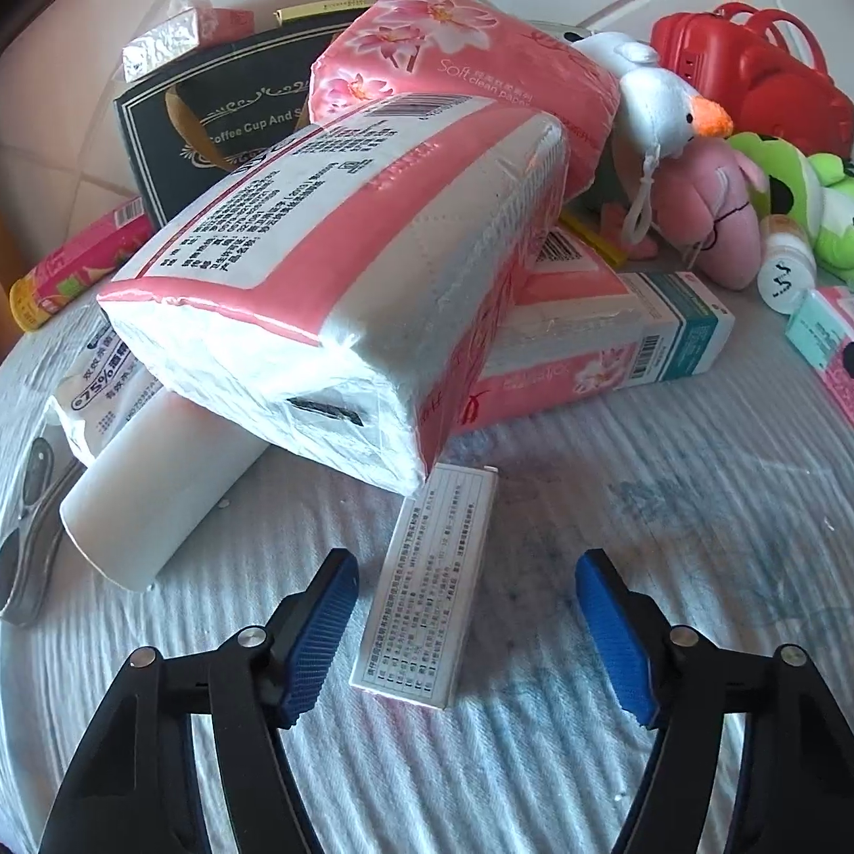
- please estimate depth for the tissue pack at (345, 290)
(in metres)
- 0.049 m.
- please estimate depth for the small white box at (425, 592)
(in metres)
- 0.104 m.
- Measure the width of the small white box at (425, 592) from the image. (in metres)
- 0.026 m.
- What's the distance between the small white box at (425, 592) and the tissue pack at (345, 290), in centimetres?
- 8.1 cm.
